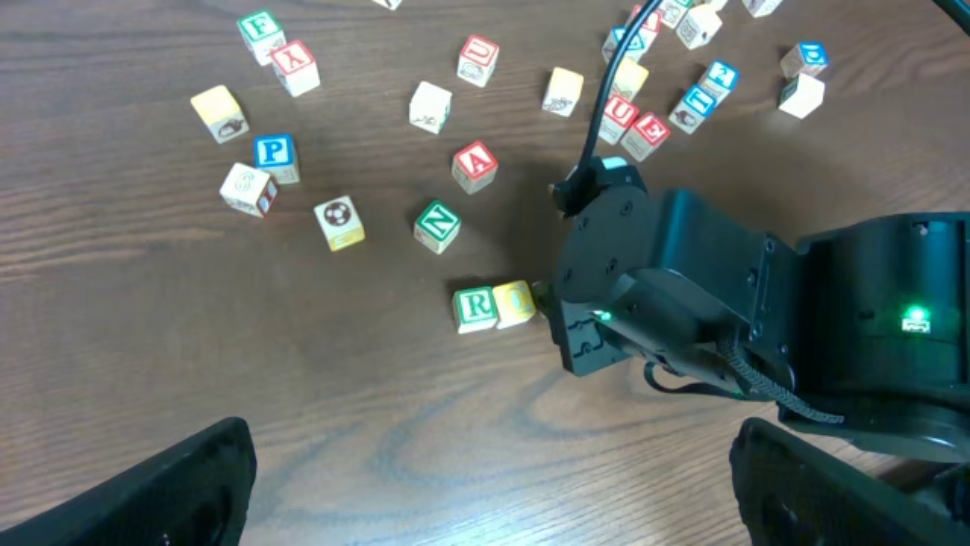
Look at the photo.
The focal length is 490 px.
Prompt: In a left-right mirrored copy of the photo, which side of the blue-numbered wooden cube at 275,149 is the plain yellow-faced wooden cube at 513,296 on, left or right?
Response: left

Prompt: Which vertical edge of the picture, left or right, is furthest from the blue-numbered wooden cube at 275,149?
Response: right

